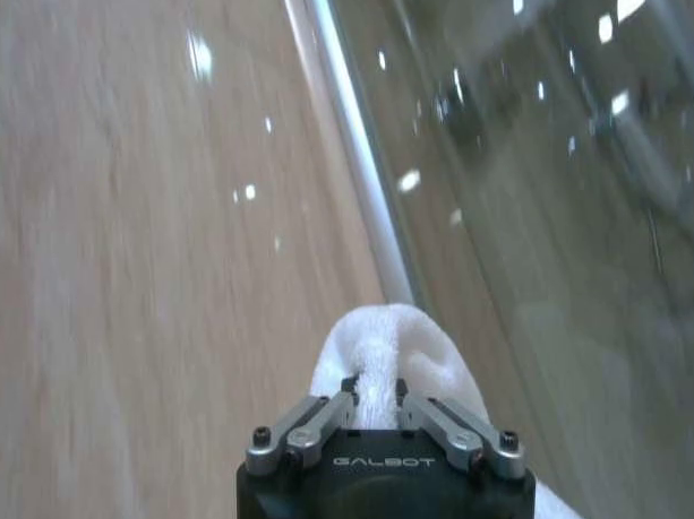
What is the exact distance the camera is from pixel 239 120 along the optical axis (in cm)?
41.6

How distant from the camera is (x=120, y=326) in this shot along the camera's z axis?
251mm

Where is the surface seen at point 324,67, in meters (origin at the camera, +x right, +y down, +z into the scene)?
(-0.038, -0.243, 0.624)

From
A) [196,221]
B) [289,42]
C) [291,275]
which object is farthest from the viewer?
[289,42]

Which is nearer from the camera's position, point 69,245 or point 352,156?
point 69,245

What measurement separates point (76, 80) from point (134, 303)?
141 mm

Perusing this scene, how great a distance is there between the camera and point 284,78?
1.698ft

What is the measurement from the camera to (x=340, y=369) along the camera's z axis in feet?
0.71

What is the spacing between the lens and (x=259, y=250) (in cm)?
37.3

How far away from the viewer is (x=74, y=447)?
8.31 inches

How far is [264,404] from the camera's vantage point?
31.5cm

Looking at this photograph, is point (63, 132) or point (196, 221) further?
point (196, 221)

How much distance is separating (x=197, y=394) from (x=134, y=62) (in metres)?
0.23

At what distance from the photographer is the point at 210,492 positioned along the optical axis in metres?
0.26

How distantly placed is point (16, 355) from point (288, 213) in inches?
10.23

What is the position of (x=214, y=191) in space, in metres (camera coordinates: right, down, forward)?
(-0.126, -0.048, 0.353)

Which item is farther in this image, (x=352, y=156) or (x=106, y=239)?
(x=352, y=156)

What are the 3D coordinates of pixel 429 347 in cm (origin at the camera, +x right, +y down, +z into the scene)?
(5.2, 4.2, 23.2)

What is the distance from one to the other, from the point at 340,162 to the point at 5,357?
0.42 meters

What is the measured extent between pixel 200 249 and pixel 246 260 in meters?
0.05

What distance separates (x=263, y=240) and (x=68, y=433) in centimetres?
20.4

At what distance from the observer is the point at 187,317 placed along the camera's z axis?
0.29m

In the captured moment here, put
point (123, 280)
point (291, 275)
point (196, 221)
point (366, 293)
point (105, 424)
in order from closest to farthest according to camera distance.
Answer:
point (105, 424) → point (123, 280) → point (196, 221) → point (291, 275) → point (366, 293)
